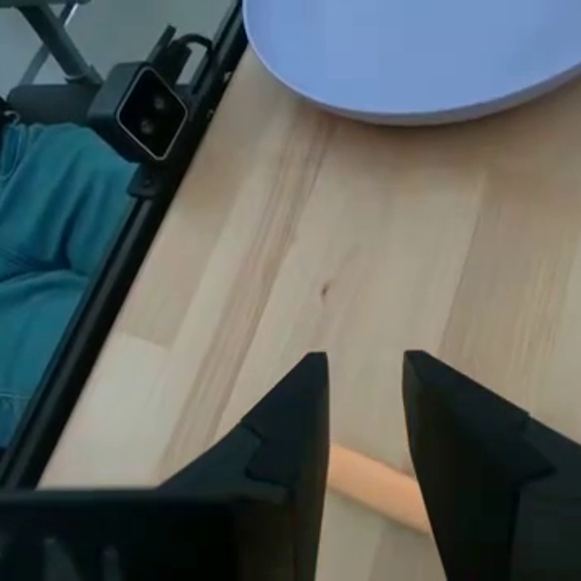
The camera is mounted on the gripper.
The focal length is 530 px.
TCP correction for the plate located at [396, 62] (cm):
right by 3.1, up by 7.5
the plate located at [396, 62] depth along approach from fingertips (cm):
25.0
